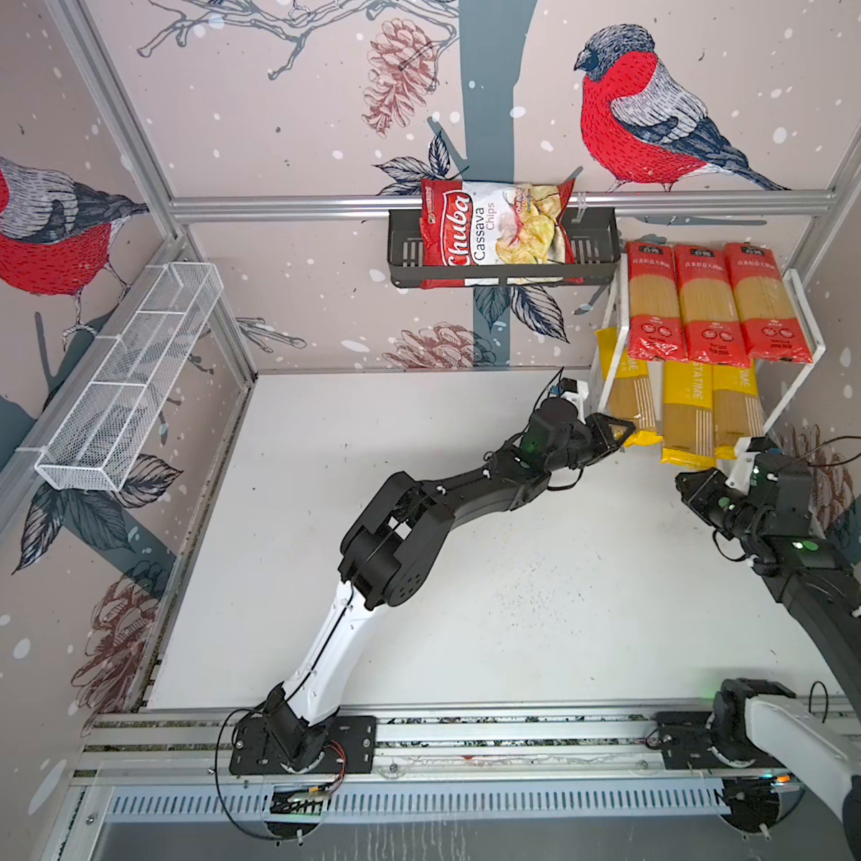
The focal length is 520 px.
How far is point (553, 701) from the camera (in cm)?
80.3
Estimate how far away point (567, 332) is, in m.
1.217
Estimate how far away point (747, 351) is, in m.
0.768
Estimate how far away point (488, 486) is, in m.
0.683
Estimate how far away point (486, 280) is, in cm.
91.2
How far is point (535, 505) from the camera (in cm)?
77.9
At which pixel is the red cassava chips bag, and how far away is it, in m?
(515, 223), 0.888 m
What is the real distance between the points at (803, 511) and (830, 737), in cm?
23.4
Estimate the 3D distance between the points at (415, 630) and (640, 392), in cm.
56.1
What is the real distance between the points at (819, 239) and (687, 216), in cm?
25.3
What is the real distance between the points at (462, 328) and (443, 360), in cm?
10.2
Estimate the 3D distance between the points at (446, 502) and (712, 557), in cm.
39.7
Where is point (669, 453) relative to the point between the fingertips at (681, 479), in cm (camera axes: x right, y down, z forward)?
-1.2, -4.0, 1.6
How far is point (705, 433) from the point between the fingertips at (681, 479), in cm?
10.4
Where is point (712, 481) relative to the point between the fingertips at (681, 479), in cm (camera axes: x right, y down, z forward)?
-0.1, -1.2, -10.9
